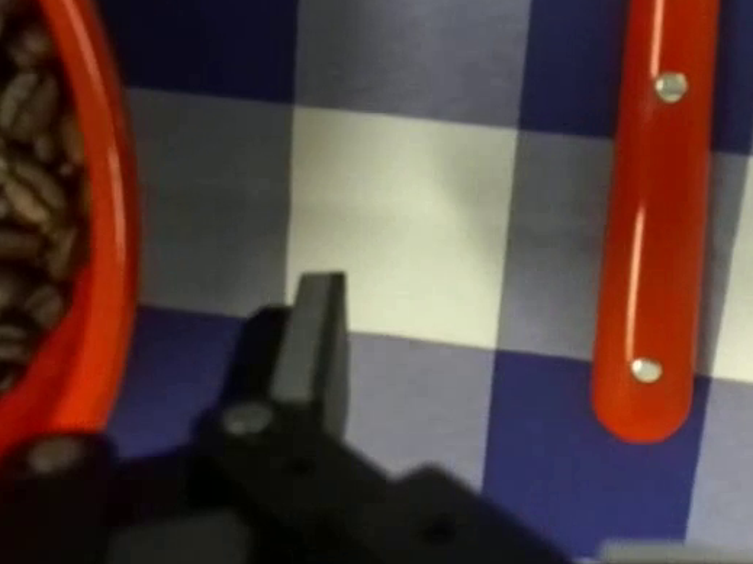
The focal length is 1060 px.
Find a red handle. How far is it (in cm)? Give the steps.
Pixel: (647, 264)
Opposite edges: (611, 199), (707, 207)
Size in the image = √((707 − 611)² + (207 − 199)²) = 96 px
Physical size ≈ 1.6 cm
Distance = focal length × physical size / size in the image = 1060 × 1.6 / 96 = 17.7 cm
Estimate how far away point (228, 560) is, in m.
0.113
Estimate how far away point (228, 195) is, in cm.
20.2
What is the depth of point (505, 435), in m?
0.211
